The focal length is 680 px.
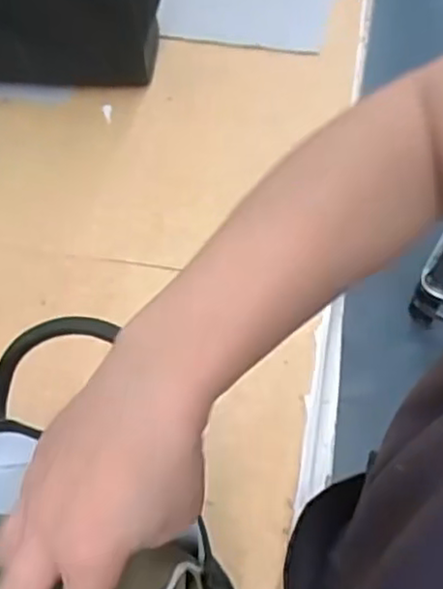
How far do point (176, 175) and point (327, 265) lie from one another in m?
0.471

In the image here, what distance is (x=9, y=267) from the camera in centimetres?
66.4

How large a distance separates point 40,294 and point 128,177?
0.175 meters

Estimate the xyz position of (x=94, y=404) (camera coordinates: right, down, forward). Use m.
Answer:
(-0.053, 0.045, 0.277)

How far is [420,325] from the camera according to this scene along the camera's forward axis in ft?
2.855

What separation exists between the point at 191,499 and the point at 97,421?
0.169 ft

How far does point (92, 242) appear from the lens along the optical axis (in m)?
0.681

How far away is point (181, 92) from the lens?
2.746 ft

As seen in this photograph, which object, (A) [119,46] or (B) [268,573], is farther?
(A) [119,46]

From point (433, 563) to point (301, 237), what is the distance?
0.138 metres

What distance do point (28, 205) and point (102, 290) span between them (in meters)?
0.131

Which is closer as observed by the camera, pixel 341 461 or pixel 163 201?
pixel 163 201

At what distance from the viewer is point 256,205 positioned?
31.5 centimetres

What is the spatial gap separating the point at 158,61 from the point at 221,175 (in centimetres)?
19.1

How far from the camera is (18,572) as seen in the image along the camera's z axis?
28.6 centimetres

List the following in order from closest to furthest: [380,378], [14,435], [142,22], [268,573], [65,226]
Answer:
[14,435], [268,573], [65,226], [142,22], [380,378]

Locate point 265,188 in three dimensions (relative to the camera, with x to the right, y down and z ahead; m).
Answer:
(0.020, -0.049, 0.318)

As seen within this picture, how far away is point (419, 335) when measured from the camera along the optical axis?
2.855 ft

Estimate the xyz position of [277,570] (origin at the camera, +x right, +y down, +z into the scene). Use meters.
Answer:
(0.040, 0.203, 0.504)

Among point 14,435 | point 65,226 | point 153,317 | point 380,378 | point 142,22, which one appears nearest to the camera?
point 153,317

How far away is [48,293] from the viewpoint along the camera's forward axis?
0.645m

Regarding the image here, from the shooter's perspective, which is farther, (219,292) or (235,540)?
(235,540)

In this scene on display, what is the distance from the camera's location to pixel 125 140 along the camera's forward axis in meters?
0.779
